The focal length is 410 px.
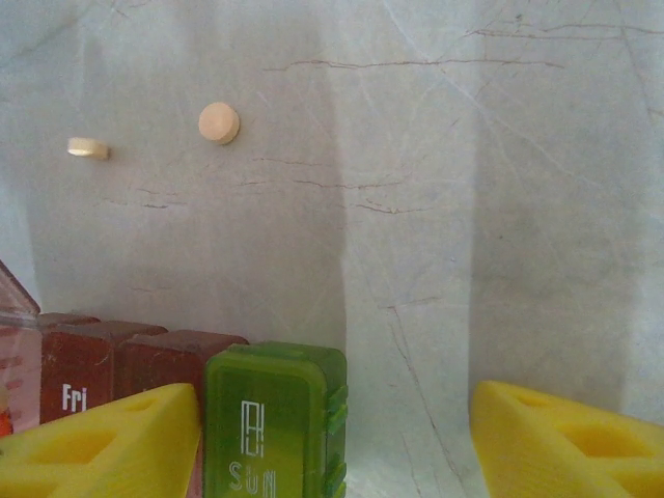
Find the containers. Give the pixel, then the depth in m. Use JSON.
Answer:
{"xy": [145, 363], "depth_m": 0.098}

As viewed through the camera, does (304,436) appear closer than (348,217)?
Yes

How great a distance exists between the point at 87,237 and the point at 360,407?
0.107 metres

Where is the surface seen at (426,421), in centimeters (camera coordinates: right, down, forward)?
(2.4, 4.1, 9.7)

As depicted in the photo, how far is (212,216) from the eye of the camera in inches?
4.73

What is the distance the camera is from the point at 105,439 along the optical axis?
7.0 centimetres

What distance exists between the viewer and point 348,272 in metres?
0.104

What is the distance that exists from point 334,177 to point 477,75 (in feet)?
0.135

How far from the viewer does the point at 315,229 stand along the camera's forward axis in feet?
0.354

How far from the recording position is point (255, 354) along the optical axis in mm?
90

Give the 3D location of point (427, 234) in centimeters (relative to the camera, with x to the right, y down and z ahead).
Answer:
(2.4, -0.4, 9.7)

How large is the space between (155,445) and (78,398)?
0.048 meters

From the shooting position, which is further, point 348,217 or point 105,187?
point 105,187

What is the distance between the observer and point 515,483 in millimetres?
74

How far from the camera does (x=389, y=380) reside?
0.329 feet

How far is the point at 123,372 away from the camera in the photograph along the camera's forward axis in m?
0.100

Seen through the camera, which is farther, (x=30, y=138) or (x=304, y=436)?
(x=30, y=138)

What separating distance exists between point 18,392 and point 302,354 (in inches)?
3.44
